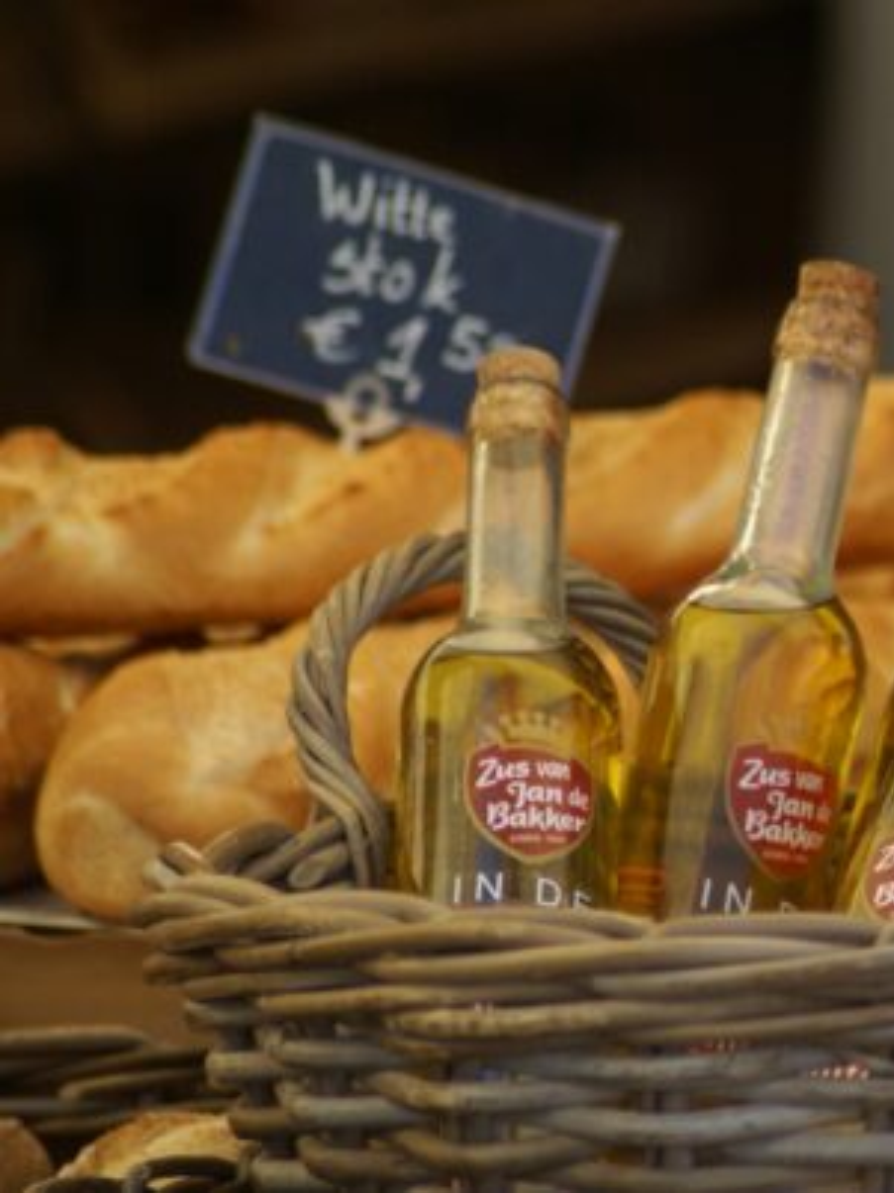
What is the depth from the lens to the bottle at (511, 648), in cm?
497.0
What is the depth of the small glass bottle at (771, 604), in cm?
499.0
